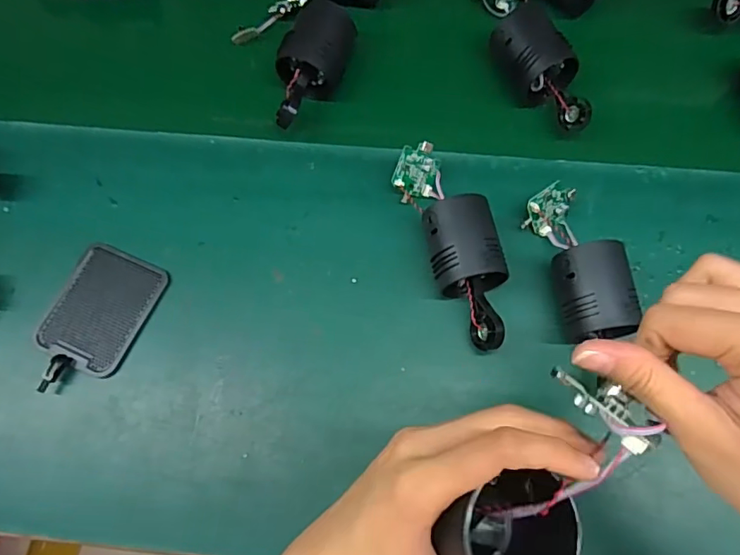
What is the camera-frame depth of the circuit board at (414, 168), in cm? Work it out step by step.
Edges: (424, 140), (424, 198)
Real size across the view ≈ 4.9 cm
Size in the image = 198 - 140 = 58 px
Focal length ≈ 520 px
Depth = focal length · real size / size in the image = 520 · 4.9 / 58 = 43.9 cm
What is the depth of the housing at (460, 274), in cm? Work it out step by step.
Edges: (449, 197), (493, 350)
Real size across the view ≈ 12.3 cm
Size in the image = √((493 - 449)² + (350 - 197)²) = 159 px
Depth = focal length · real size / size in the image = 520 · 12.3 / 159 = 40.2 cm
